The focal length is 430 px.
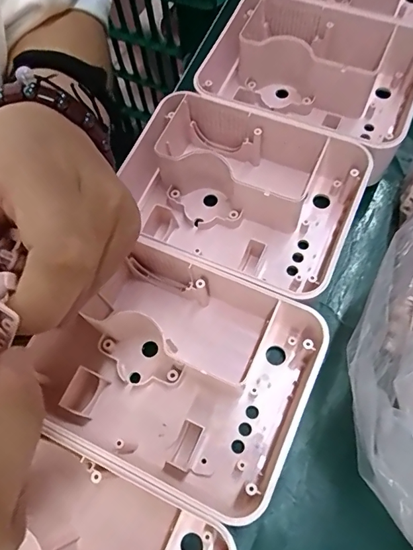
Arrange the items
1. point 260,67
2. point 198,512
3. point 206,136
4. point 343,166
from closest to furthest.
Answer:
point 198,512 < point 343,166 < point 206,136 < point 260,67

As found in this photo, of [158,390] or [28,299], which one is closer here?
[28,299]

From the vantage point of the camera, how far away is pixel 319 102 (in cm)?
28.2

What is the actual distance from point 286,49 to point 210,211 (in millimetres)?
119

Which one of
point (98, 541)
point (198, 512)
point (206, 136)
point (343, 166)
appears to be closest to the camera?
point (198, 512)

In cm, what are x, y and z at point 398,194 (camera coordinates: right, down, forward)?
(11.7, -4.9, 26.1)

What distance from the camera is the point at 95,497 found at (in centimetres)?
20.8

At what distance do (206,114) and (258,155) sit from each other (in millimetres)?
41

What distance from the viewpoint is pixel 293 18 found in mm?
284

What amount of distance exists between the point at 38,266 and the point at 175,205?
0.502 ft

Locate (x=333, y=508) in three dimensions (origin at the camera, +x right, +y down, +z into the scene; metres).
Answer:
(0.062, 0.114, 0.208)

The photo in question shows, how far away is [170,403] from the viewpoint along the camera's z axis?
0.223m

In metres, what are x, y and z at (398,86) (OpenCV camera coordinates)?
(0.128, -0.126, 0.284)

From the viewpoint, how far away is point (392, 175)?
0.269 m

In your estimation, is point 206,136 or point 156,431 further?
point 206,136

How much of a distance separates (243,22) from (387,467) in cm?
27.6

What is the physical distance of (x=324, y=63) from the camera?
256mm

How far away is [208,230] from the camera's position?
26.0 cm

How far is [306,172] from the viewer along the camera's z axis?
0.267m

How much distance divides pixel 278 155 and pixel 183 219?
72mm

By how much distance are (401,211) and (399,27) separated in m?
0.119

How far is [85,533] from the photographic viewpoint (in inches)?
7.93

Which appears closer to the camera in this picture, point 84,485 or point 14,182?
point 14,182
